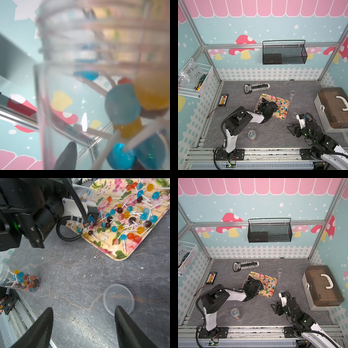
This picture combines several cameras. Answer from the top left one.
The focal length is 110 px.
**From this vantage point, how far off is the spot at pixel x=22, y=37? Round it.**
15 inches or so.

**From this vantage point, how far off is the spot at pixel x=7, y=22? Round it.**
14 inches or so.

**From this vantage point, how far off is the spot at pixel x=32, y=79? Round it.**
18 inches or so.

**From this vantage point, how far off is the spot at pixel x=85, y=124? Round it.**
5 inches or so.

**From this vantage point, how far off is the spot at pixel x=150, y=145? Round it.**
4 inches or so.

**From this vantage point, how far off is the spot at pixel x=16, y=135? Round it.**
23 inches or so.

